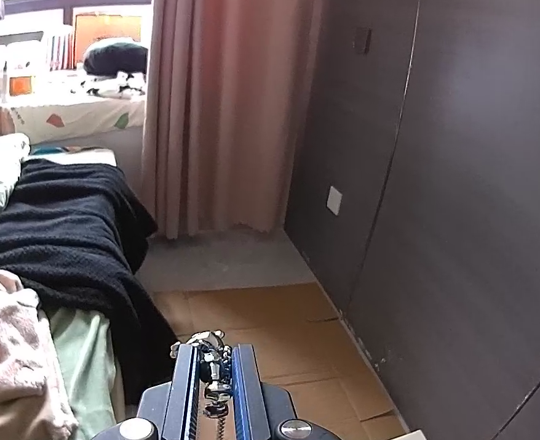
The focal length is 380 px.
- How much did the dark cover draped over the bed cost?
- I can't tell its price from the photo.
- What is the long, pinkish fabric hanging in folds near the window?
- A curtain
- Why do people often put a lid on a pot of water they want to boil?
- A lid traps heat, so the water boils sooner.
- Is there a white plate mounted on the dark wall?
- Yes, there is.
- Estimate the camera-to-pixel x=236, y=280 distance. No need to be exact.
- Around 1483 millimeters
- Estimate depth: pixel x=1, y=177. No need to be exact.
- Around 880 millimeters
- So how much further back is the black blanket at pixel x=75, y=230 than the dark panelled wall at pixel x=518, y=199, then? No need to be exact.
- Around 133 millimeters
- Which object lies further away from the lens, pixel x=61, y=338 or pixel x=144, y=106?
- Pixel x=144, y=106
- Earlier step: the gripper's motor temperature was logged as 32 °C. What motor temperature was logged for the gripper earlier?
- The gripper's motor temperature was logged as 32 °C.
